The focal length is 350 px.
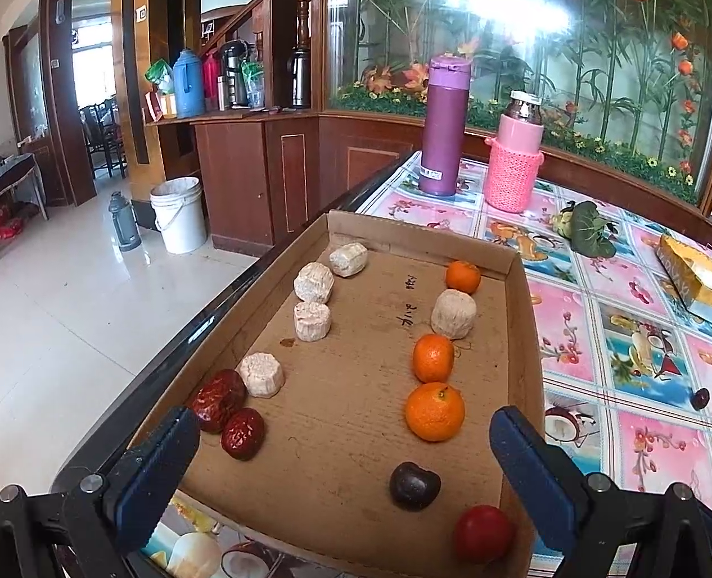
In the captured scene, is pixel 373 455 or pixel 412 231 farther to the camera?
pixel 412 231

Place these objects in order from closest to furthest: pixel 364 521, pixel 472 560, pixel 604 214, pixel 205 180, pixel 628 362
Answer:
pixel 472 560 < pixel 364 521 < pixel 628 362 < pixel 604 214 < pixel 205 180

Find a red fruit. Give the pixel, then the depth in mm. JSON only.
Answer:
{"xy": [482, 534], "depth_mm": 125}

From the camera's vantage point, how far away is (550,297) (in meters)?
0.320

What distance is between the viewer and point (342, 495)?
16.3 cm

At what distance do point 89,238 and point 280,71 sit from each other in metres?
1.832

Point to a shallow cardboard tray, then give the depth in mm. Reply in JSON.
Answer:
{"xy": [516, 321], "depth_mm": 267}

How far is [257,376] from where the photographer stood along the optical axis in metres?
0.208

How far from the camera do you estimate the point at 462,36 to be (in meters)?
1.040

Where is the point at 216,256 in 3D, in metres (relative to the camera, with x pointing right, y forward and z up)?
(-0.746, 1.750, 0.181)

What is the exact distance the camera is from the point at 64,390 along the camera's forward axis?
0.977 m

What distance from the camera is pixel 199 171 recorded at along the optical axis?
1.941 m

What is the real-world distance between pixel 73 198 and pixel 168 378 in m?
3.637

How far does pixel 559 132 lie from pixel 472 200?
0.988 meters

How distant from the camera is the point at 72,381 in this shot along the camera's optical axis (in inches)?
40.10

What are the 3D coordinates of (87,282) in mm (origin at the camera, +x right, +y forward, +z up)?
(-1536, 1547, 61)

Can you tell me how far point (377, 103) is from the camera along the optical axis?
1.310 metres

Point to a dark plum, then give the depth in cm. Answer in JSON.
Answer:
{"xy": [415, 485], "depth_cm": 15.2}

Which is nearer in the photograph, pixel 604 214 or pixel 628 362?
pixel 628 362

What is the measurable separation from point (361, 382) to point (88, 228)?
9.409 ft
